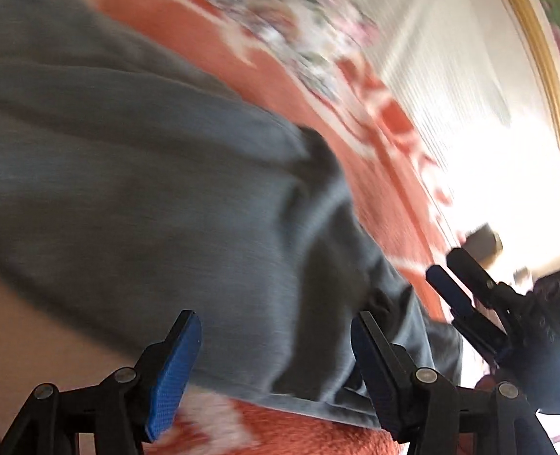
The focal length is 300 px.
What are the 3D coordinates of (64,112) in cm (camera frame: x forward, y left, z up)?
(14.0, 13.2, 7.2)

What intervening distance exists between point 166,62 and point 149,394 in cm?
23.4

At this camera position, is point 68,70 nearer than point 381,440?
Yes

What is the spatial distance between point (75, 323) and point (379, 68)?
0.708 meters

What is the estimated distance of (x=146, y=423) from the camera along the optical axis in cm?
5.8

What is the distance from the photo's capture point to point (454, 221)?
92.2cm

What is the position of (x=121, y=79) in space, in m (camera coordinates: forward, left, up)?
(0.166, 0.107, 0.102)

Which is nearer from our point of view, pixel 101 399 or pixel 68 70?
pixel 101 399

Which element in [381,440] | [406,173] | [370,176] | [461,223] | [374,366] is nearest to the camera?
[374,366]

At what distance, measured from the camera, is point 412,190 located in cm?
58.9

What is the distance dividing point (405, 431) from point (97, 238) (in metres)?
0.159

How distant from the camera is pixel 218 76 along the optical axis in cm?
27.0

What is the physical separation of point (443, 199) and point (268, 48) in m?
0.742

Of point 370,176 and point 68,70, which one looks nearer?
point 68,70

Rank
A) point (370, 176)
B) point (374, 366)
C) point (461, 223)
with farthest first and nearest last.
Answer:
point (461, 223), point (370, 176), point (374, 366)

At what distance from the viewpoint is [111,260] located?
0.452 ft

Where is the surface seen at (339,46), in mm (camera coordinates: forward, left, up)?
(447, -104, 314)

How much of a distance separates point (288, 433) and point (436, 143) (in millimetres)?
793

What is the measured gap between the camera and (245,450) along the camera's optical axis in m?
0.157

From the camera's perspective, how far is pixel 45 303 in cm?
11.3

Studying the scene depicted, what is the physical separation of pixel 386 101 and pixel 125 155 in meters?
0.643

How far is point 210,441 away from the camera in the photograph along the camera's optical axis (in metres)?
0.146

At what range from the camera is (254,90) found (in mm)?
308
